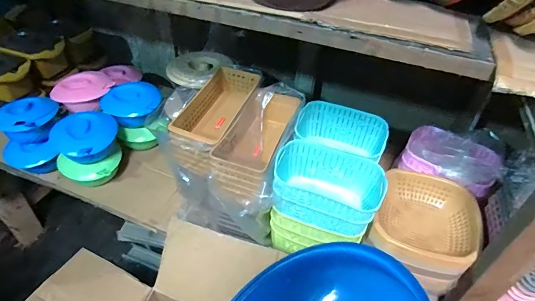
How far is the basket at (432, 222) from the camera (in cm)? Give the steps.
Endpoints: (375, 214), (482, 243)
Actual size ≈ 26.8 cm
Apparent size = √((482 − 375)² + (243 − 214)²) = 111 px
Focal length ≈ 350 px
Depth = focal length × actual size ÷ apparent size = 350 × 26.8 ÷ 111 = 84.5 cm
